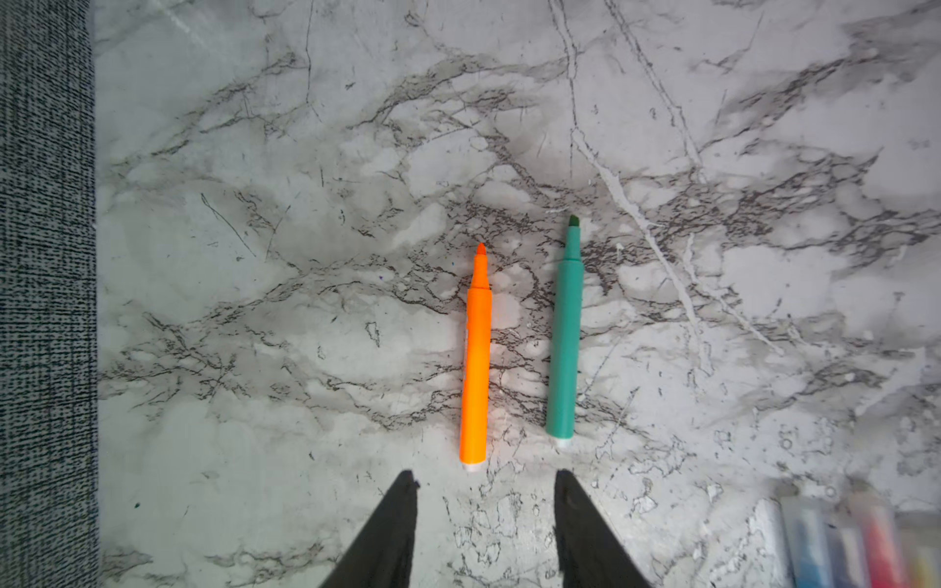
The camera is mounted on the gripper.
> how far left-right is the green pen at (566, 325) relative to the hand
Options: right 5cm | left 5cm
right 5cm
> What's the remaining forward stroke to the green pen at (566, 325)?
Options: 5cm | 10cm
10cm
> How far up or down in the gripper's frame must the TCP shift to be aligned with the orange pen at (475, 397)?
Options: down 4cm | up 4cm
down 4cm
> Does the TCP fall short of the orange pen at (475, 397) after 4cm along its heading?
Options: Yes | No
Yes
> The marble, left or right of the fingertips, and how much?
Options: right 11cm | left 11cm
left 11cm
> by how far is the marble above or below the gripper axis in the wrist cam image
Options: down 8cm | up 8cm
up 8cm
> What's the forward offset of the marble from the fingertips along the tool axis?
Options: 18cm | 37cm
18cm
